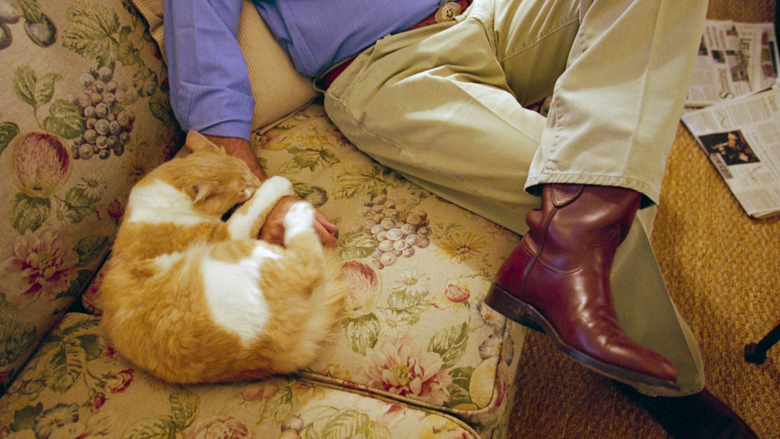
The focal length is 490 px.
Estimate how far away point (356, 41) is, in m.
0.875
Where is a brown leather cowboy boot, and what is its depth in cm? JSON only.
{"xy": [577, 282], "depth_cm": 62.9}
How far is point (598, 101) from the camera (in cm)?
67.2
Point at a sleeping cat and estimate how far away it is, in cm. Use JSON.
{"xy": [216, 277], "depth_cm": 70.0}
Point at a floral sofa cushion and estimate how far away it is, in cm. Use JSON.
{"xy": [401, 279], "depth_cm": 72.7}
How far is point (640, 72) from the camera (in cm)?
66.6
